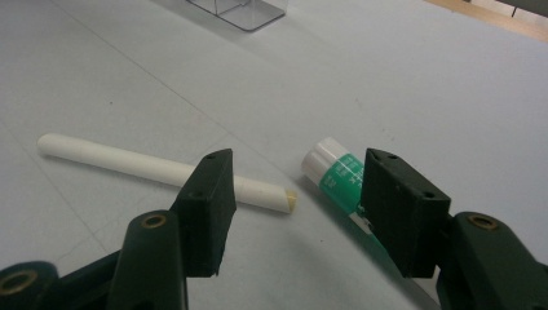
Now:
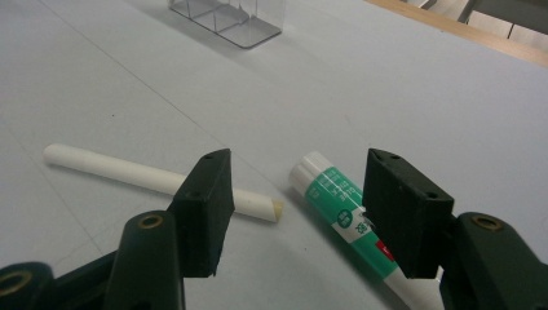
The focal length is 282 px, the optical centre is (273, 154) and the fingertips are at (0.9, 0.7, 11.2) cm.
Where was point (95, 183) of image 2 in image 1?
[94, 174]
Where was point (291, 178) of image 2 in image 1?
[304, 167]
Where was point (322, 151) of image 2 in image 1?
[336, 137]
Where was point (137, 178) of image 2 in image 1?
[139, 169]
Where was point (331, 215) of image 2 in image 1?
[349, 204]
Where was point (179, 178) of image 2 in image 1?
[183, 168]
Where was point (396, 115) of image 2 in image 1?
[409, 99]
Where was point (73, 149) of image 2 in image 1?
[69, 138]
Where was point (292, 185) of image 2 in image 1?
[305, 173]
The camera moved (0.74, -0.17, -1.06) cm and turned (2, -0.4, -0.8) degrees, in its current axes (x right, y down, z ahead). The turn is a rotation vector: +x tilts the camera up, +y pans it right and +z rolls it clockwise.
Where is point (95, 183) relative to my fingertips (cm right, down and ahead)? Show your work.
Same point in image 1: (94, 174)
Lens distortion: small
Without the rotation = (94, 174) rotated by (-2, 0.4, 0.8) degrees = (96, 181)
Shift in y = 181 - 183 = -2 px, too small to triangulate
Estimated depth ≈ 16.8 cm
Right of the camera = (x - centre x) × depth / focal length = (95 - 273) × 16.8 / 282 = -10.6 cm
Down from the camera = (y - centre y) × depth / focal length = (183 - 154) × 16.8 / 282 = 1.7 cm
Offset = (right, down, depth) - fingertips = (-10.6, 1.7, 16.8) - (0.9, 0.7, 11.2) = (-11.5, 1.0, 5.6) cm
Would closing now pinch that exact spot? no
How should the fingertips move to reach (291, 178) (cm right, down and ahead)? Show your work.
Same point in image 1: (304, 167)
Lens distortion: small
Without the rotation = (304, 167) rotated by (-2, 0.4, 0.8) degrees = (306, 177)
Shift in x = 306 - 291 = 15 px
Pixels from centre = 306 - 273 = 33 px
Depth = (focal length × move right - pixels from centre × move ahead) / shift = (282 × 0.74 - 33 × (-1.06)) / 15 = (208.68 - (-34.98)) / 15 = 243.66 / 15 = 16.2 cm
Right of the camera = (x - centre x) × depth / focal length = (291 - 273) × 16.2 / 282 = 1.0 cm
Down from the camera = (y - centre y) × depth / focal length = (178 - 154) × 16.2 / 282 = 1.4 cm
Offset = (right, down, depth) - fingertips = (1.0, 1.4, 16.2) - (0.9, 0.7, 11.2) = (0.1, 0.7, 5.0) cm
Would closing now pinch that exact spot? no
